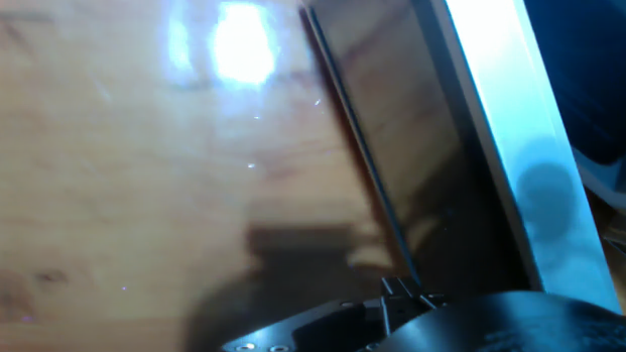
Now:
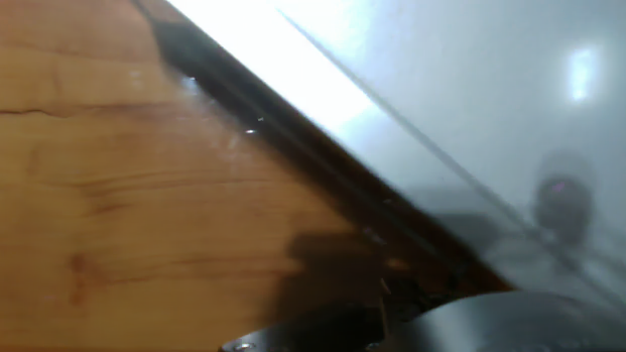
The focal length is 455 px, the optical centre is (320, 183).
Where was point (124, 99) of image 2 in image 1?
[292, 65]
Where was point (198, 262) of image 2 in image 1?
[367, 224]
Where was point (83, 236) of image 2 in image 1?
[259, 205]
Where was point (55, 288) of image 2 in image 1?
[236, 258]
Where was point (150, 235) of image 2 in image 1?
[322, 200]
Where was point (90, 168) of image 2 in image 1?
[263, 137]
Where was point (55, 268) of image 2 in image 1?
[235, 238]
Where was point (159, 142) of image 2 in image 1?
[327, 106]
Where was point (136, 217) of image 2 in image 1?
[308, 182]
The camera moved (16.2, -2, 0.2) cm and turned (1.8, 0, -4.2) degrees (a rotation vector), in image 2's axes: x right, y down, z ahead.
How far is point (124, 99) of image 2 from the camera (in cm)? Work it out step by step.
Match in image 1: (292, 65)
Lens distortion: small
With the camera's turn undone = (292, 65) rotated by (-1.8, 0, 4.2) degrees = (300, 78)
Disparity in x = 300 − 124 = 176 px
Pixels from centre = 300 − 320 = -20 px
Depth = (focal length × move right − pixels from centre × move ahead) ÷ disparity = (455 × 16.2 − (-20) × 0.2) ÷ 176 = (7371 − (-4)) ÷ 176 = 7375 ÷ 176 = 41.9 cm
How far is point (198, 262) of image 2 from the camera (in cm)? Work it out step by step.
Match in image 1: (367, 224)
Lens distortion: small
With the camera's turn undone = (367, 224) rotated by (-1.8, 0, 4.2) degrees = (363, 242)
Disparity in x = 363 − 198 = 165 px
Pixels from centre = 363 − 320 = 43 px
Depth = (focal length × move right − pixels from centre × move ahead) ÷ disparity = (455 × 16.2 − 43 × 0.2) ÷ 165 = (7371 − 8.6) ÷ 165 = 7362.4 ÷ 165 = 44.6 cm
